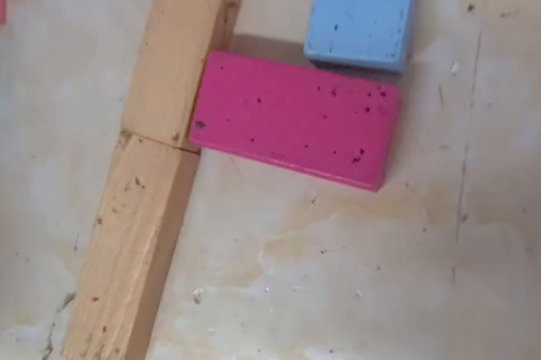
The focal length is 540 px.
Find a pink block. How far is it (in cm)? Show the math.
Position in the image: (296, 117)
Edge pixels: (199, 94), (391, 140)
Size in pixels = √((391 − 199)² + (140 − 94)²) = 197 px
Actual size ≈ 6.1 cm
Depth = focal length × actual size / size in pixels = 540 × 6.1 / 197 = 16.7 cm
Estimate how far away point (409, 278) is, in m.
0.160
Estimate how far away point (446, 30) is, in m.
0.161
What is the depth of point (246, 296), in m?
0.178
